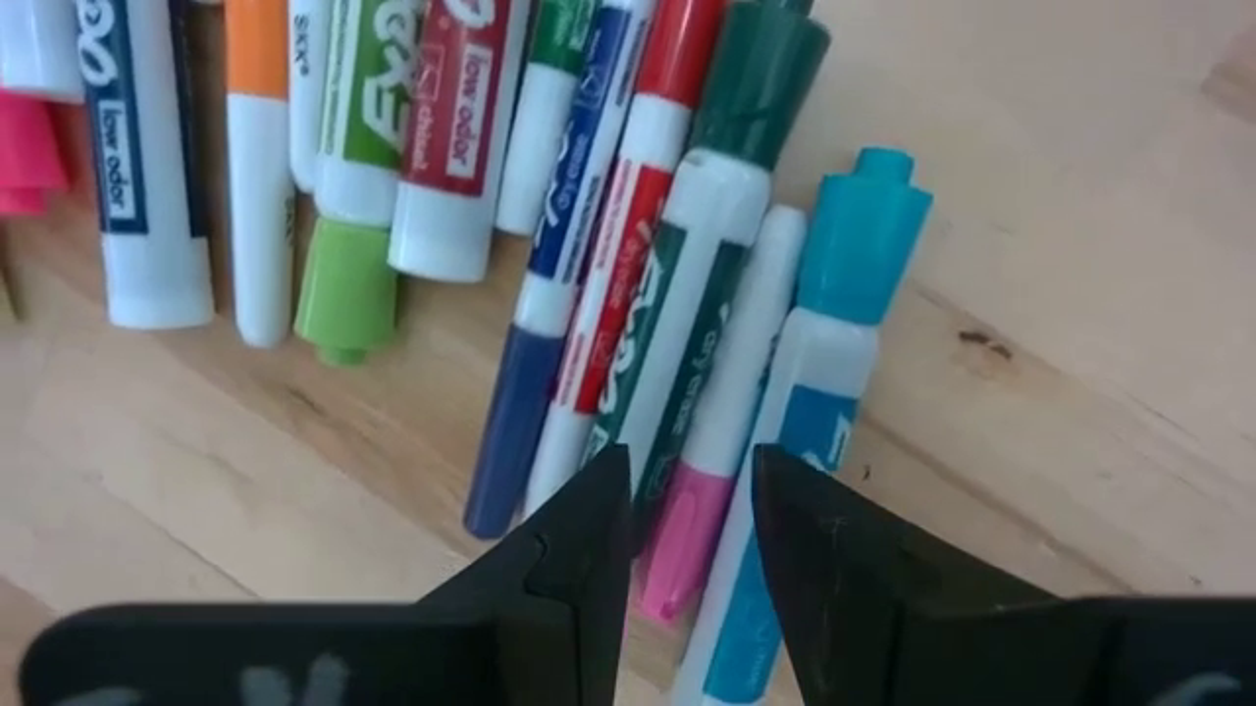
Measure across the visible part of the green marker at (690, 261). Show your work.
True size ≈ 1.6 cm
Opposite edges: (652, 248), (739, 279)
Size in the image = sqrt((739 - 652)^2 + (279 - 248)^2) = 92 px
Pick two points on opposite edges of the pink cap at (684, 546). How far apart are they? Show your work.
True size ≈ 1.2 cm
Opposite edges: (654, 536), (713, 556)
Size in the image = sqrt((713 - 654)^2 + (556 - 536)^2) = 62 px
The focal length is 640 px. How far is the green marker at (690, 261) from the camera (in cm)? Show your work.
Depth = focal length * true size / size in the image = 640 * 1.6 / 92 = 11.1 cm
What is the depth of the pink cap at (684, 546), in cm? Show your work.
Depth = focal length * true size / size in the image = 640 * 1.2 / 62 = 12.4 cm
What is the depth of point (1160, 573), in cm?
12.2
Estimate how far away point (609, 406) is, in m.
0.119
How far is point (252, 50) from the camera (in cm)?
12.1
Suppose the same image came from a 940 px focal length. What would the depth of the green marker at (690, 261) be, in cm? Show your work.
Depth = focal length * true size / size in the image = 940 * 1.6 / 92 = 16.3 cm
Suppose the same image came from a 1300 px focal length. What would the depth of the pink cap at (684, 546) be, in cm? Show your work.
Depth = focal length * true size / size in the image = 1300 * 1.2 / 62 = 25.2 cm
